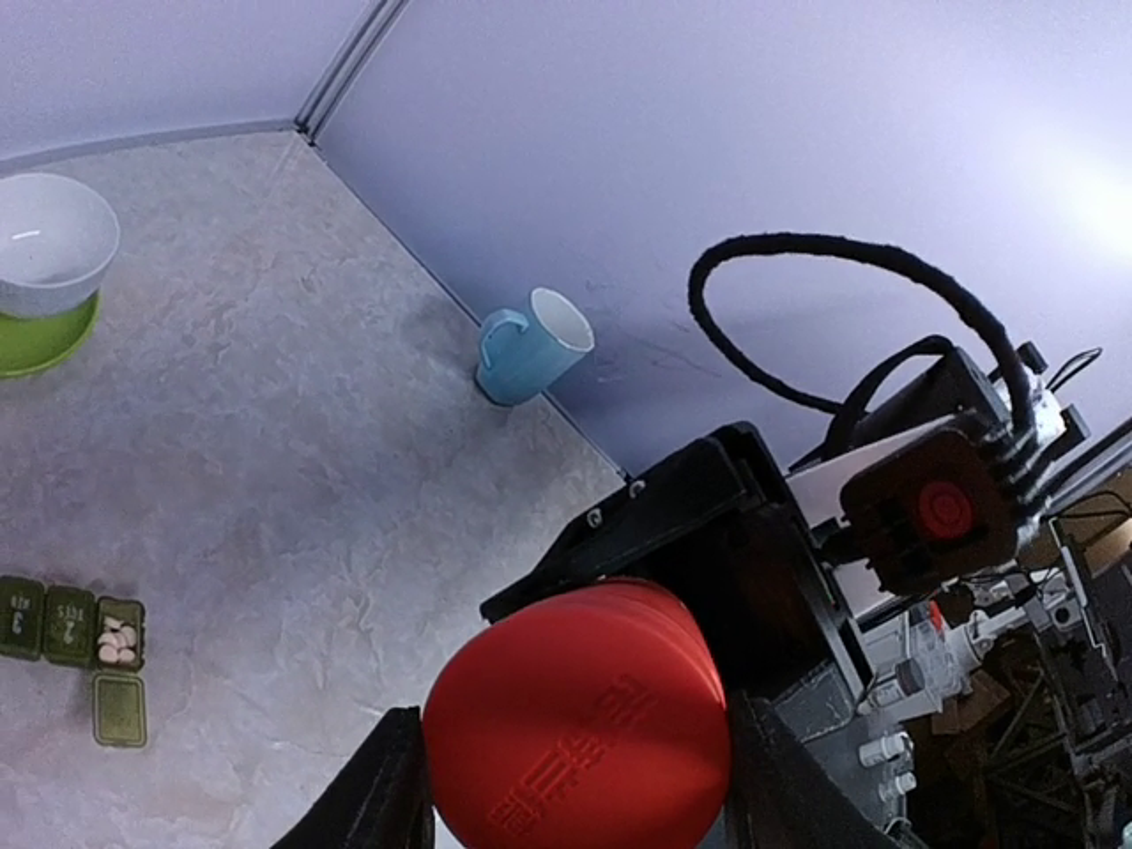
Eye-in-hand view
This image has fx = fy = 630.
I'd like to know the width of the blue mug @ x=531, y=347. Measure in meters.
About 0.128 meters, judging by the image.

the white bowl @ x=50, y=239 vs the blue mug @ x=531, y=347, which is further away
The blue mug, I'd say.

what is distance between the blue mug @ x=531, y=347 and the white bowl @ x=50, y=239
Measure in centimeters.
43.2 centimeters

